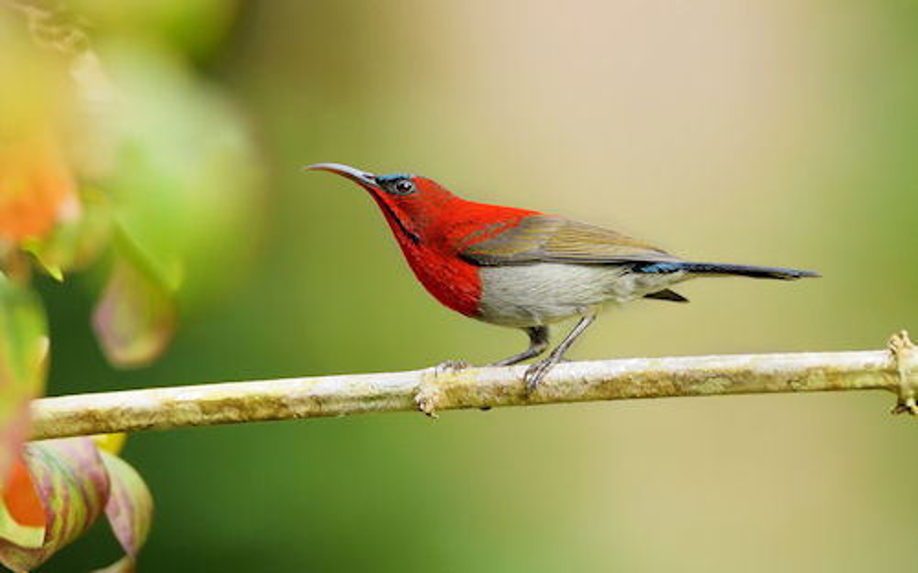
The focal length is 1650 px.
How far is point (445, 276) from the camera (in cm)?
40.4
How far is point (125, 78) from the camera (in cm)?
22.6
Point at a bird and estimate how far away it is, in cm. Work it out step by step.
Location: (526, 263)
Edge pixels: (305, 168), (816, 274)
Size in the image = sqrt((816 - 305)^2 + (274 - 168)^2) = 522 px
Actual size ≈ 13.3 cm
Distance = focal length * actual size / size in the image = 1650 * 13.3 / 522 = 42.0 cm
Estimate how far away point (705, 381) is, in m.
0.310
